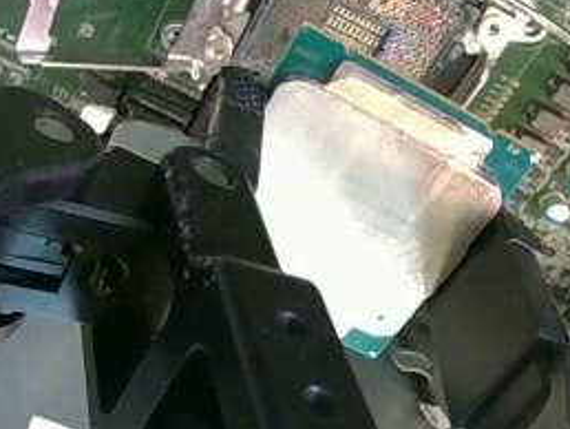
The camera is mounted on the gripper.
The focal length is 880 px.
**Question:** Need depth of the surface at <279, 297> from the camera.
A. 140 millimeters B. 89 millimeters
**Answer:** B

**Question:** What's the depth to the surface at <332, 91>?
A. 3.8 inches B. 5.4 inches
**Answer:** B

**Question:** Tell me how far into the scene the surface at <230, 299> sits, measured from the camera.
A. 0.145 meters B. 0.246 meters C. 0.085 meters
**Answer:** C

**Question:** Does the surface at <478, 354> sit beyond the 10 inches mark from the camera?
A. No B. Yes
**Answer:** A

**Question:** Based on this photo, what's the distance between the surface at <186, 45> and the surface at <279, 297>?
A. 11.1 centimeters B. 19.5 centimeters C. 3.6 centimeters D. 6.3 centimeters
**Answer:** B

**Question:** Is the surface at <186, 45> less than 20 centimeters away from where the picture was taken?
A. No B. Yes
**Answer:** A

